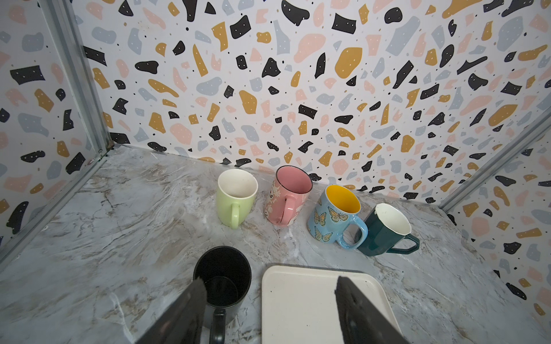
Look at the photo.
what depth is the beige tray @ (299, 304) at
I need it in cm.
about 36.1 cm

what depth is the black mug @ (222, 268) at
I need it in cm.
about 33.0 cm

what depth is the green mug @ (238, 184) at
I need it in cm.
about 43.5 cm

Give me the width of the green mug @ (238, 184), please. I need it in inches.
about 2.9 in

